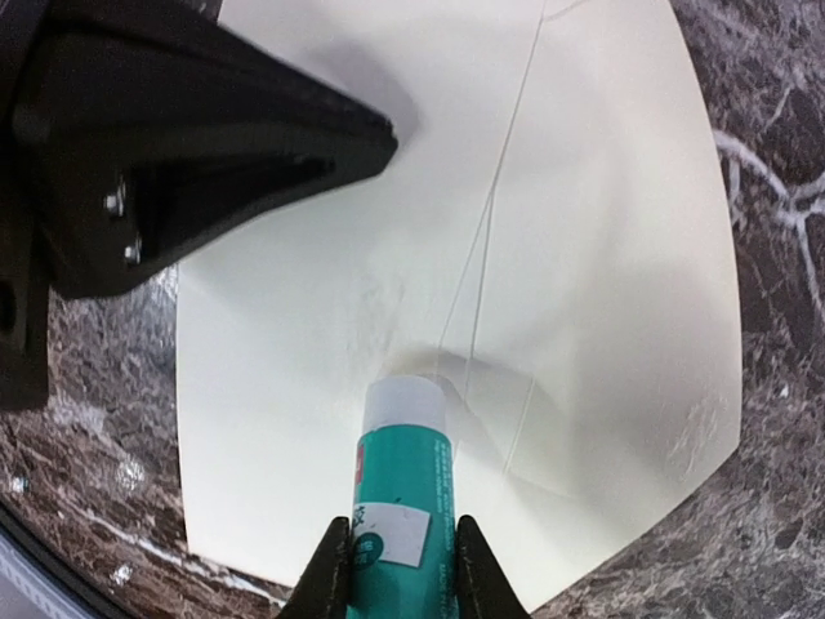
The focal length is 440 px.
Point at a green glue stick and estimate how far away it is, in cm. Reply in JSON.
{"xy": [402, 512], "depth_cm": 8.1}
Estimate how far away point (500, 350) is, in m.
0.117
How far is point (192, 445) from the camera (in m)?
0.142
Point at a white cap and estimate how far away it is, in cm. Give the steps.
Location: (400, 400)
Opposite edges: (366, 404), (445, 404)
Apparent size = 445 - 366 = 79 px
Actual size: about 1.9 cm
Depth = focal length * actual size / apparent size = 440 * 1.9 / 79 = 10.6 cm
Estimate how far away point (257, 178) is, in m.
0.098
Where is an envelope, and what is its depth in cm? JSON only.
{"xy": [534, 258], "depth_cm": 11.1}
